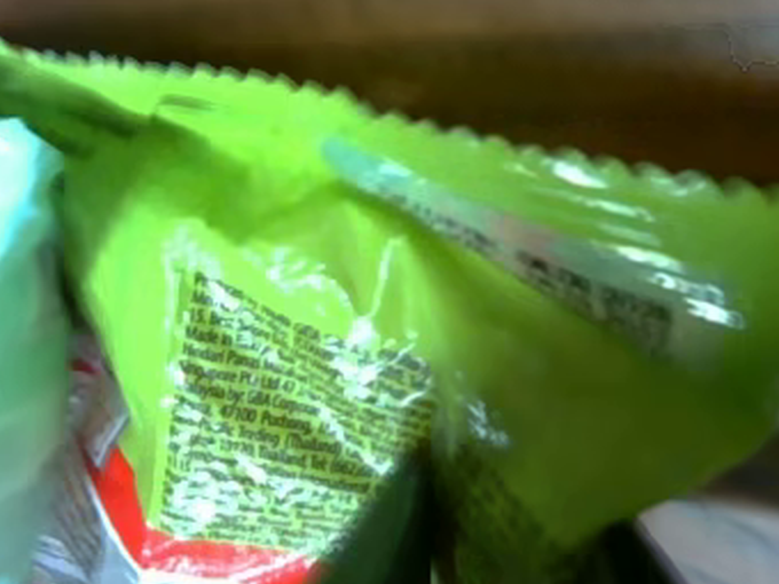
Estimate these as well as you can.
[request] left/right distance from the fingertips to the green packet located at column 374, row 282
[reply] 14 mm left.
